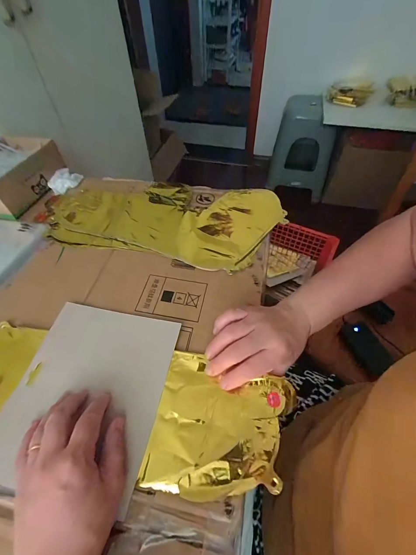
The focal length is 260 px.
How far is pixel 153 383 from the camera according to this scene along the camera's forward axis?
294 mm

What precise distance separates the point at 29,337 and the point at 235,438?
0.278m

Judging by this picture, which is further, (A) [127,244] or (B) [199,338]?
(A) [127,244]

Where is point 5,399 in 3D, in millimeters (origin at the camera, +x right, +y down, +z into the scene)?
(-226, 136, 288)

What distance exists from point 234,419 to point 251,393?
0.106ft

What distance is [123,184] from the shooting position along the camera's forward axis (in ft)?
1.823

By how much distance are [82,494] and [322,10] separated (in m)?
0.619

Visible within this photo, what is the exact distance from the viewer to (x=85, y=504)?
196 millimetres

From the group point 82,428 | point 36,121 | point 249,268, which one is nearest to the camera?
point 82,428

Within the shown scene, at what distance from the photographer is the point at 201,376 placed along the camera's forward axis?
29.7 cm

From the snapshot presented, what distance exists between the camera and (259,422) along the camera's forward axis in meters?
0.270

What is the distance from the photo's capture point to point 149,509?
0.766ft

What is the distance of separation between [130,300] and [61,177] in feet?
1.234

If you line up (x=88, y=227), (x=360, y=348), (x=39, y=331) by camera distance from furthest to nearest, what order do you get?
(x=360, y=348) > (x=88, y=227) > (x=39, y=331)

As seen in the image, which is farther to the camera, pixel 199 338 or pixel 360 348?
pixel 360 348

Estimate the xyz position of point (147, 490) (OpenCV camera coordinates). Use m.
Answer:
(-0.057, 0.199, 0.240)

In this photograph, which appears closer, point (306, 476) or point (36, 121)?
point (306, 476)

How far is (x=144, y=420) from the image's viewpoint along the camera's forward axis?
0.892 feet

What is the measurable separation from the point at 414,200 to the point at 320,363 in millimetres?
603

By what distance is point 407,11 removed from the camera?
43.9 cm

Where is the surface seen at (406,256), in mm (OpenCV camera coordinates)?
(238, -25, 309)

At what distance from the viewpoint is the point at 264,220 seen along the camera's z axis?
468 millimetres

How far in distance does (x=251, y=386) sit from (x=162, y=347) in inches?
4.50
